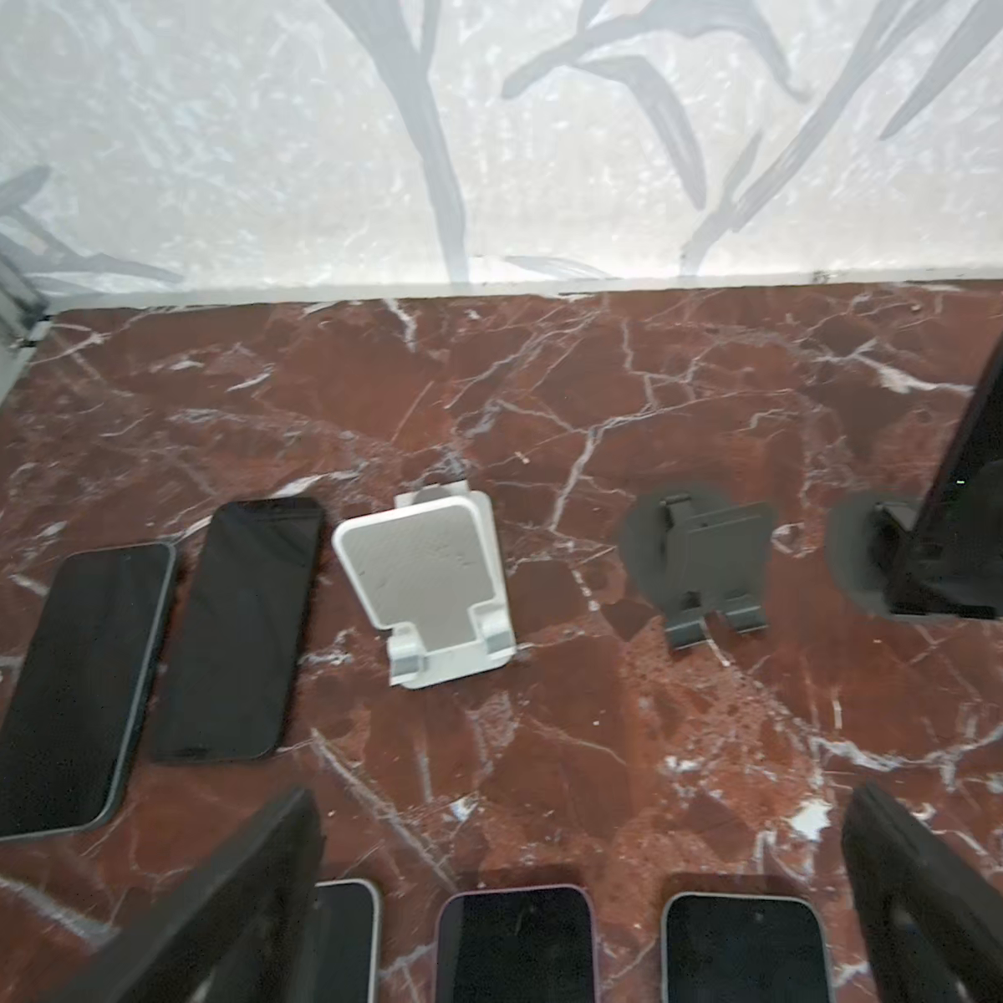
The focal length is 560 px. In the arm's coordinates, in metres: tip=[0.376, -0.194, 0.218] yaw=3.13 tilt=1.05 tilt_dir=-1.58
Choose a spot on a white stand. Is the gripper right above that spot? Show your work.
White stand: at (420, 558)
Where the gripper would land: (578, 874)
Error right in the picture ~ -0.074 m
Error up in the picture ~ 0.118 m
Picture right, in the arm's axes = (cos(yaw), sin(yaw)) = (cos(3.13), sin(3.13)) = (-1.000, 0.012)
Picture up, in the arm's axes = (-sin(yaw), cos(yaw)) = (-0.012, -1.000)
Move = error right * picture right + error up * picture up = -0.074 * (-1.000, 0.012) + 0.118 * (-0.012, -1.000) = (0.073, -0.119) m
Target = tip + move = (0.376, -0.194) + (0.073, -0.119) = (0.449, -0.313) m
Length of the move = sqrt(0.073**2 + (-0.119)**2) = 0.140 m
Lined up (within 0.02 m)? 0.140 >= 0.02, so no
